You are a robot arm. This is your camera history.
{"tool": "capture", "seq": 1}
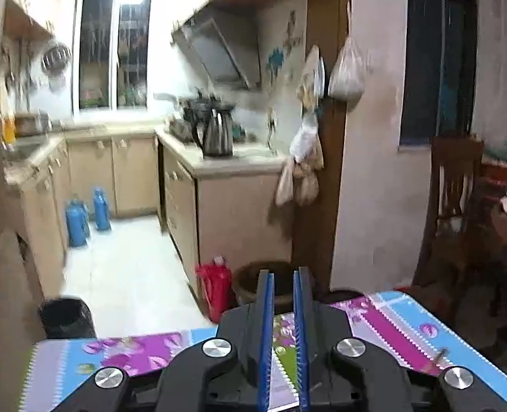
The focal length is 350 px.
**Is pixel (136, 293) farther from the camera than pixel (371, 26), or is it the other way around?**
pixel (136, 293)

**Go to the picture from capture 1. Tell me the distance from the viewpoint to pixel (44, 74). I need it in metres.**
2.66

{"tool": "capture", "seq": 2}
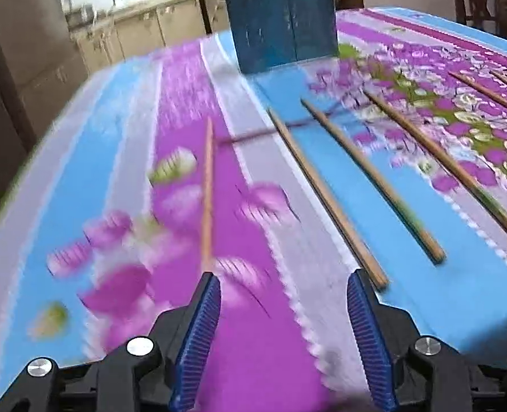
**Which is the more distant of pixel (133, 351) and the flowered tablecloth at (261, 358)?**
flowered tablecloth at (261, 358)

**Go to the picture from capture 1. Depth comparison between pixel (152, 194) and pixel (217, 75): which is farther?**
pixel (152, 194)

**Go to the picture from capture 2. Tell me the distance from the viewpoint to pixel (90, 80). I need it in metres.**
0.68

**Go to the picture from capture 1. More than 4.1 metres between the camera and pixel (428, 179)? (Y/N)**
N

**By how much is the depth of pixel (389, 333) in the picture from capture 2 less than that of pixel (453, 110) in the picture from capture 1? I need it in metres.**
1.84

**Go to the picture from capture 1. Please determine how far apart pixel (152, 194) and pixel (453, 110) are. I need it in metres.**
2.47

